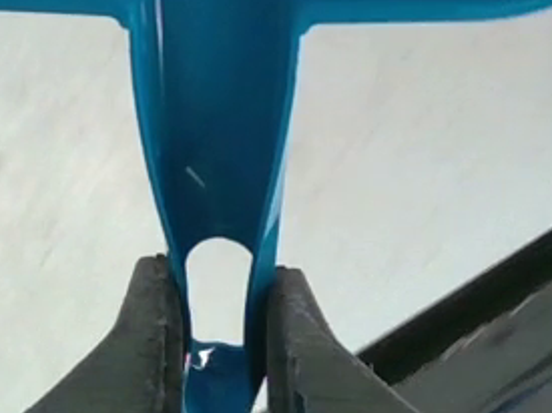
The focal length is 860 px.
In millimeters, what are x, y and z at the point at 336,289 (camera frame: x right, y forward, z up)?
(25, 363, -35)

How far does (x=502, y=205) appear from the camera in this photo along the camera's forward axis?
408 mm

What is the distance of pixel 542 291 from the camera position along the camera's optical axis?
1.458 ft

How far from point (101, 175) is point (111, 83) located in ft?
0.101

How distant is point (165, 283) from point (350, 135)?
22.3 centimetres

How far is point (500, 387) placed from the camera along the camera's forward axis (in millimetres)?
453

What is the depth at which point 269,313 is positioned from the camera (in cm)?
11.6

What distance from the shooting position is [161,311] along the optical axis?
113mm

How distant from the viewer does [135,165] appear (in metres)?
0.287

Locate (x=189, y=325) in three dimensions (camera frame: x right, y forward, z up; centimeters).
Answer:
(-1.1, 11.0, -1.5)

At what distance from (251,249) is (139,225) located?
0.184m

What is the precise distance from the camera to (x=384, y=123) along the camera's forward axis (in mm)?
345

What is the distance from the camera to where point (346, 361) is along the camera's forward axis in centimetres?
9.9

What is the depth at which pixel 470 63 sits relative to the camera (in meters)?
0.363

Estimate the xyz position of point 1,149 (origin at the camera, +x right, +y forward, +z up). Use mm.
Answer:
(-84, 258, 17)
